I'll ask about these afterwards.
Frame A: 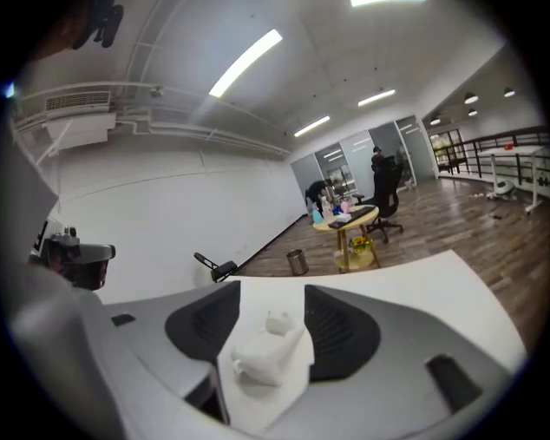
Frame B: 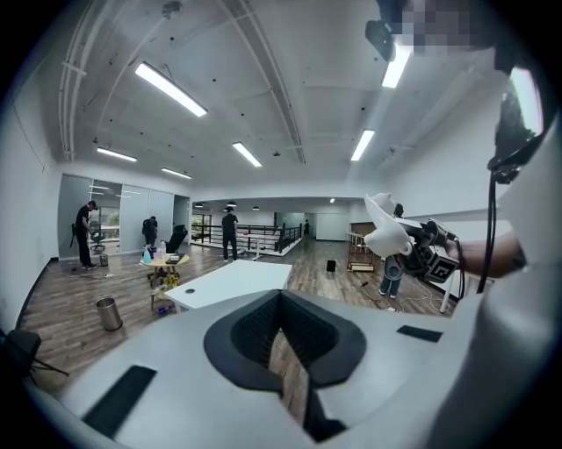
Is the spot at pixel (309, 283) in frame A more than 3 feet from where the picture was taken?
no
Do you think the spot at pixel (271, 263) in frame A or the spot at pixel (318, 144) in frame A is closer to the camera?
the spot at pixel (271, 263) in frame A
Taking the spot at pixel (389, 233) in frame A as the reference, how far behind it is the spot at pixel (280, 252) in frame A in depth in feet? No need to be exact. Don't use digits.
four feet
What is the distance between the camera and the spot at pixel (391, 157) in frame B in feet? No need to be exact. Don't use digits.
nine feet
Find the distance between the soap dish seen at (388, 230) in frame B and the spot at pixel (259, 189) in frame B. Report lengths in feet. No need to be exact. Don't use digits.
sixteen feet
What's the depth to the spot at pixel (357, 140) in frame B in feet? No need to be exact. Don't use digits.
nine feet
